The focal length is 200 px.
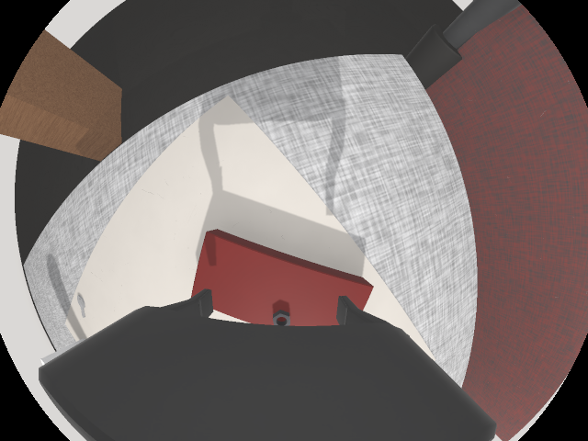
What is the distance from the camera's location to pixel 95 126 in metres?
0.63

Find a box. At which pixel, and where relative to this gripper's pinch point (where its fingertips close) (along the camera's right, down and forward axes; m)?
(272, 283), offset (-0.003, -0.009, 0.022)

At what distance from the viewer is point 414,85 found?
17.0 cm

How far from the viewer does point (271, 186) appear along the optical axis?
6.54 inches

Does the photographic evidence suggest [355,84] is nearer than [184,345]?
No

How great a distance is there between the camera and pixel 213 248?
0.14 metres

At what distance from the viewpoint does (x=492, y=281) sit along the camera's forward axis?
0.815 ft

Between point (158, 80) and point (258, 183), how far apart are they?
5.003 feet

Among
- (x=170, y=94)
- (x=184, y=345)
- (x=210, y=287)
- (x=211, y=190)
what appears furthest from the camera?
(x=170, y=94)

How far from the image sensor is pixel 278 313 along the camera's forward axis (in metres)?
0.14

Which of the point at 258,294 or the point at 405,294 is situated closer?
the point at 258,294

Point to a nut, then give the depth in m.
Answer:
(281,313), 0.136 m

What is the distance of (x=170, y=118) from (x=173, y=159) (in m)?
0.05

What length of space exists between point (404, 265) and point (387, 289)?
30mm

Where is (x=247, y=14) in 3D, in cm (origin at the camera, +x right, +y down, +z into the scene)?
(-37.0, -164.5, 90.2)

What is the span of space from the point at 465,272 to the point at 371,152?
0.664 feet

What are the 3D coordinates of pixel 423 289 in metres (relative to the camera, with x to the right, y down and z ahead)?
(0.146, 0.078, 0.178)

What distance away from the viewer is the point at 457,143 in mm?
268

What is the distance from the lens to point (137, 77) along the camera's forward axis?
880 mm
